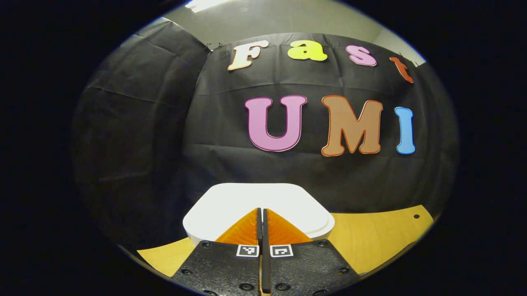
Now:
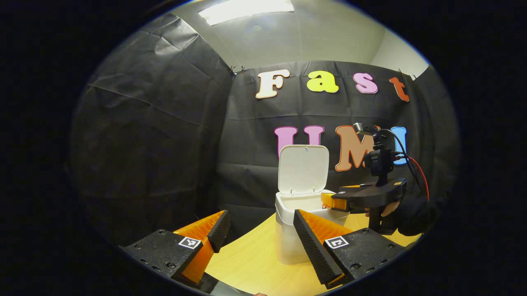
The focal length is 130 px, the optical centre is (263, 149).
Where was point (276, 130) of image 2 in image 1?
[247, 103]
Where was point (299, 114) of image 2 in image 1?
[276, 83]
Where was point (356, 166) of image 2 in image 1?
[351, 151]
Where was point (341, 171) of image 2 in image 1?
[329, 156]
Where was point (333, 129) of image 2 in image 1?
[319, 100]
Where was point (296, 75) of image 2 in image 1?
[276, 45]
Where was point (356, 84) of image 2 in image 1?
[349, 55]
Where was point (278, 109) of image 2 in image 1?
[251, 79]
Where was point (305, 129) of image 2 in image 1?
[282, 99]
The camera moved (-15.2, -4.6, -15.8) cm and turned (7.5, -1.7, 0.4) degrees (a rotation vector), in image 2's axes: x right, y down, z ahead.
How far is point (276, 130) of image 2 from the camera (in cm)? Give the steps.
In image 1: (247, 103)
Lens distortion: too large to triangulate
Depth ~ 82.5 cm
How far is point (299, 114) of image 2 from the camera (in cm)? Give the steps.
In image 1: (276, 83)
Lens distortion: too large to triangulate
Depth ~ 77.6 cm
